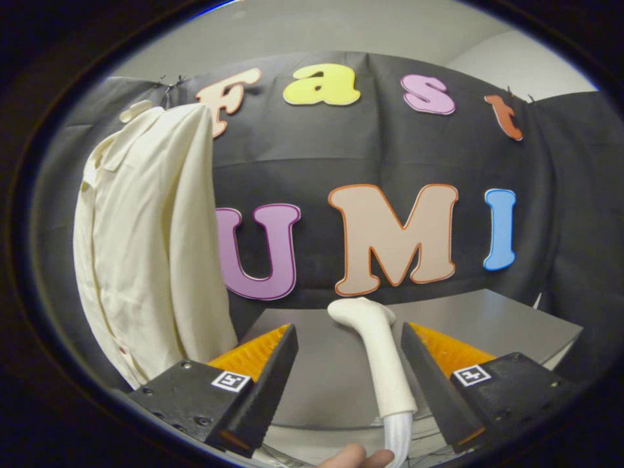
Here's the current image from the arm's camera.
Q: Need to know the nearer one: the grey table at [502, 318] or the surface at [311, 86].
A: grey table at [502, 318]
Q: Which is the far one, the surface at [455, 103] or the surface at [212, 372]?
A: surface at [455, 103]
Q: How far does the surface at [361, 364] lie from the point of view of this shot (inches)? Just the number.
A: 8.3
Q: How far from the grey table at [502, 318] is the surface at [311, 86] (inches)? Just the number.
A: 31.9
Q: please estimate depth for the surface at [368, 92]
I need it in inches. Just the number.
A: 19.0
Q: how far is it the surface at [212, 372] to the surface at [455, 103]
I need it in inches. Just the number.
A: 33.9
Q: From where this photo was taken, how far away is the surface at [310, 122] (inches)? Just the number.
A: 19.8
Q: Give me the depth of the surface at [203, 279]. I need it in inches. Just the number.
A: 8.3
